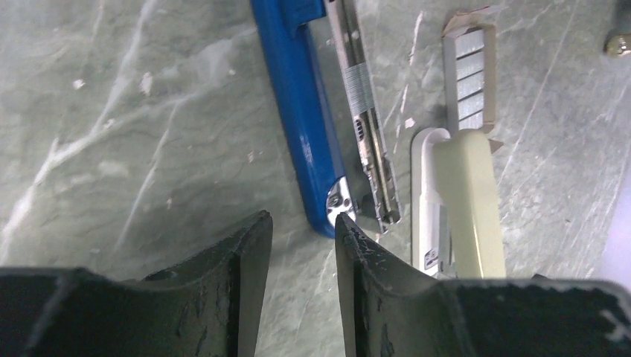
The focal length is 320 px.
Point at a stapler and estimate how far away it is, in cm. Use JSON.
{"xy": [283, 16], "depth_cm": 12.6}
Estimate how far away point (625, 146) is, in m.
0.51
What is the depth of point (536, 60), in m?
0.28
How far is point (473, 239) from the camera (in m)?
0.18
